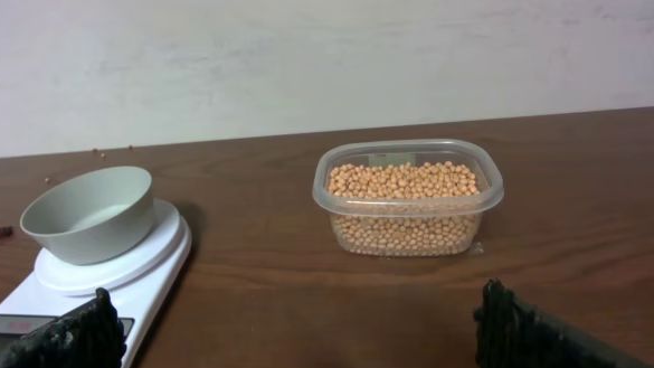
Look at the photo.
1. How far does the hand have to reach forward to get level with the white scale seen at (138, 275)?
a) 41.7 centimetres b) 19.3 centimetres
b
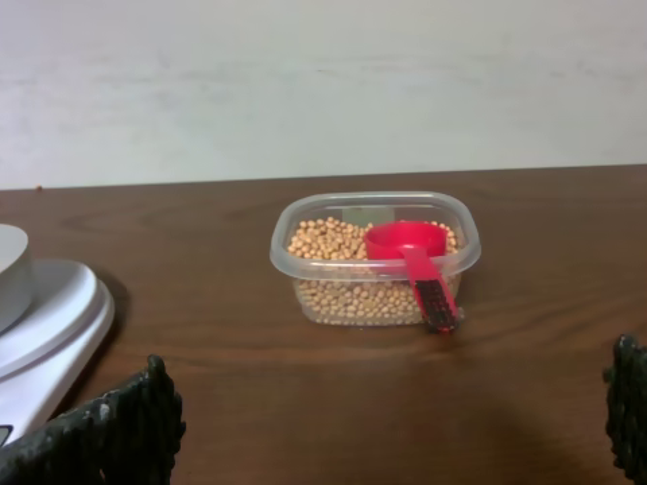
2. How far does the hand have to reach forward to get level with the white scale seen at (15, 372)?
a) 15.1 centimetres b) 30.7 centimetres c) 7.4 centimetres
a
